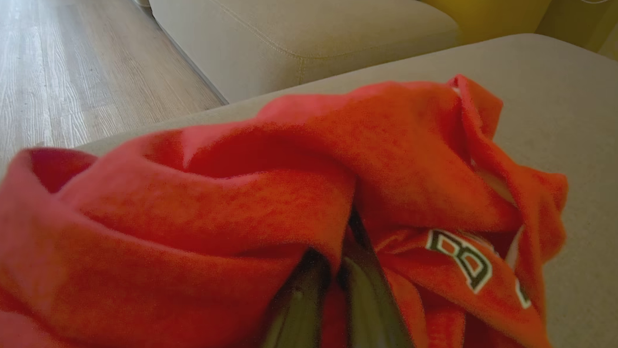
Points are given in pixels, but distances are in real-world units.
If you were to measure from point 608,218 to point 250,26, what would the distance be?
1.992 feet

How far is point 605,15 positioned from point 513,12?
0.867 ft

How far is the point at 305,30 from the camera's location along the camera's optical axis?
0.533 metres

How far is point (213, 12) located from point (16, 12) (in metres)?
1.523

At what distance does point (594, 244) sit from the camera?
0.706 feet

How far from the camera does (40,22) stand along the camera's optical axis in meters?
1.368

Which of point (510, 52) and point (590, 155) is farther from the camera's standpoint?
point (510, 52)

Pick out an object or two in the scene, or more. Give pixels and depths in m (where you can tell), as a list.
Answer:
- clothing (221,201)
- seat (615,141): 0.315 m

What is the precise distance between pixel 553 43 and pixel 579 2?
30.9 centimetres

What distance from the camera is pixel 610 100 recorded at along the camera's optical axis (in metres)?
0.388

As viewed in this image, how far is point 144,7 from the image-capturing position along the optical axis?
1254mm

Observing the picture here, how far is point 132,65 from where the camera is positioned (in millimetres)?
1109

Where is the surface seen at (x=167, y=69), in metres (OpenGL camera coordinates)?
(-0.522, 0.388, -1.096)

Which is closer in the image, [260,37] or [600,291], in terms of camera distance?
[600,291]

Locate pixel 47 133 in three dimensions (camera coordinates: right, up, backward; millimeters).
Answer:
(-726, 112, -841)

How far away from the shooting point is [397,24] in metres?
0.580

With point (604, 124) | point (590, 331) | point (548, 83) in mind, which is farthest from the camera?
point (548, 83)

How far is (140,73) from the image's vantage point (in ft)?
3.508
